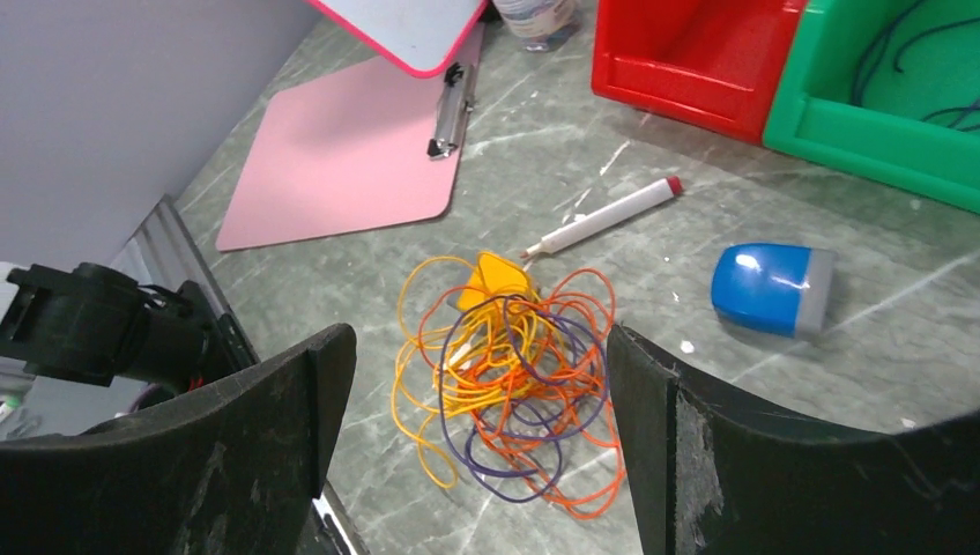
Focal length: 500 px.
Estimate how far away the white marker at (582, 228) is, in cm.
31.5
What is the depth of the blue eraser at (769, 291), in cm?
25.6
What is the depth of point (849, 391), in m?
0.231
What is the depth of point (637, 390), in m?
0.116
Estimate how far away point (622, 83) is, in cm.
32.3
